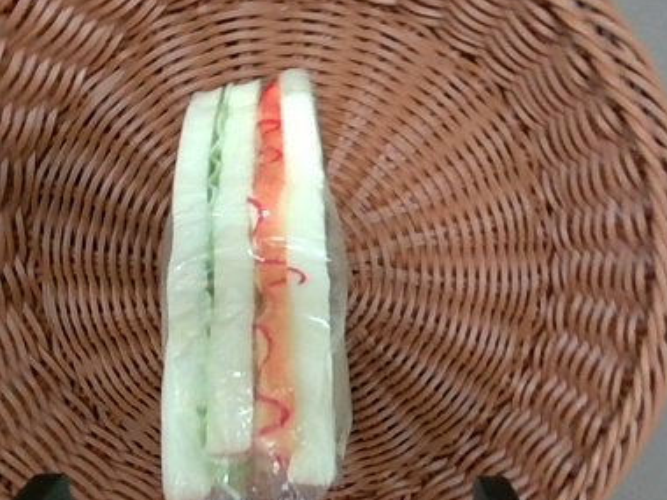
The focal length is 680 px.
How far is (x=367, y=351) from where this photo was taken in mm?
289

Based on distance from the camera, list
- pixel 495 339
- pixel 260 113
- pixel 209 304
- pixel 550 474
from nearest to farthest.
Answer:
pixel 209 304, pixel 260 113, pixel 550 474, pixel 495 339

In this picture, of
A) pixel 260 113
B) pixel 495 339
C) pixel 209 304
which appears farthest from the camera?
pixel 495 339

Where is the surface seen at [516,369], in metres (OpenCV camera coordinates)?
(0.079, 0.051, 0.292)

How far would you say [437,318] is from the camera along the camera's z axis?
285 millimetres

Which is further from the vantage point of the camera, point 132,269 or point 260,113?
point 132,269

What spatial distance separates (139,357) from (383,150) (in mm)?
135

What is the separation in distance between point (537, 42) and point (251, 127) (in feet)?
0.345

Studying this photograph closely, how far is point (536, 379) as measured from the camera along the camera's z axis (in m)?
0.287

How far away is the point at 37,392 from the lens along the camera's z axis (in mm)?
280

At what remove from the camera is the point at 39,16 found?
0.781 ft

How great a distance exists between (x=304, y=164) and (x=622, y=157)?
0.112 metres

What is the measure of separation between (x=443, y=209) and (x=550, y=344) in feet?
0.241

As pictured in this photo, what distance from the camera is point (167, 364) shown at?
0.191 meters

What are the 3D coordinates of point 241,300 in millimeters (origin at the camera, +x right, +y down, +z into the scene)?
(-27, 15, 199)

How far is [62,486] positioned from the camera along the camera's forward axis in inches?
5.59

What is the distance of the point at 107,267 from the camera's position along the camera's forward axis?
283mm

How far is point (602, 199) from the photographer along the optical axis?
255mm

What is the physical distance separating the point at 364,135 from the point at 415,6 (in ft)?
0.171

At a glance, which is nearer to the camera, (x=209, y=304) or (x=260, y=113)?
(x=209, y=304)

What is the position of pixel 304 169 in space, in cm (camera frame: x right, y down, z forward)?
(-1.0, -2.6, 22.4)

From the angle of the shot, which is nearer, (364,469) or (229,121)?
(229,121)
